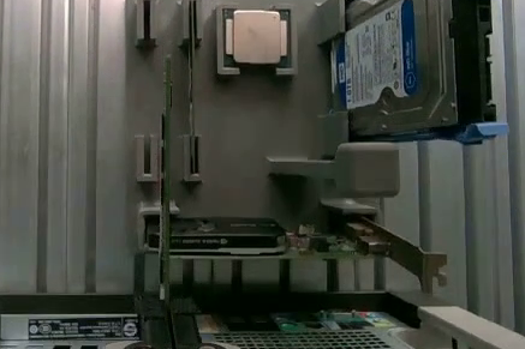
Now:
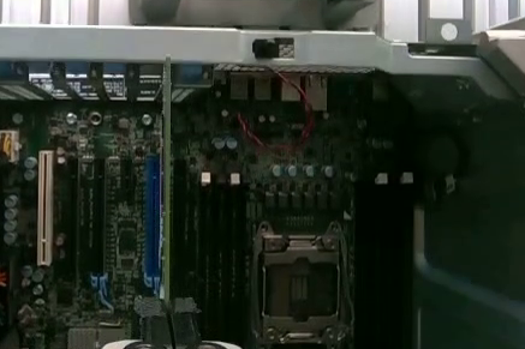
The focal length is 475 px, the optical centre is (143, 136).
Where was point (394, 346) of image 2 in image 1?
out of view
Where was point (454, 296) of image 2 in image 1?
out of view
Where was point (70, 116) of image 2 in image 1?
out of view
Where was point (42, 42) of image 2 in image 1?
out of view
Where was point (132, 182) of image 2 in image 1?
out of view
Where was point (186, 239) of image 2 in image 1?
out of view
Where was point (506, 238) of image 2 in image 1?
out of view
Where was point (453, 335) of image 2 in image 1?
out of view
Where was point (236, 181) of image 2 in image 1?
out of view
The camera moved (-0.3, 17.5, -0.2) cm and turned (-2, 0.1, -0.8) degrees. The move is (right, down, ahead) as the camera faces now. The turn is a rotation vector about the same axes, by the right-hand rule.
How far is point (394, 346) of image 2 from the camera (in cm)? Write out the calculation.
In image 1: out of view, so can't triangulate
Estimated depth ≈ 36.8 cm
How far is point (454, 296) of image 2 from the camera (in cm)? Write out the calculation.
In image 1: out of view, so can't triangulate
Estimated depth ≈ 32.6 cm
